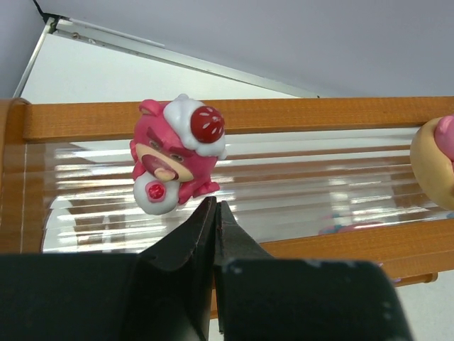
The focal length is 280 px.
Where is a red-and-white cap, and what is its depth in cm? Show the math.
Pixel: (197, 123)
Edges: (164, 110), (225, 140)
Span in the image = √((225 - 164)² + (140 - 110)²) = 68 px
Physical span ≈ 2.5 cm
Depth = focal length × physical span / span in the image = 280 × 2.5 / 68 = 10.3 cm
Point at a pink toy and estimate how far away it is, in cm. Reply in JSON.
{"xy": [177, 145], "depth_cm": 10.3}
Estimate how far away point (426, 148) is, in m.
0.172
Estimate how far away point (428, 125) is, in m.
0.178
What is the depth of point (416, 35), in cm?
38.5
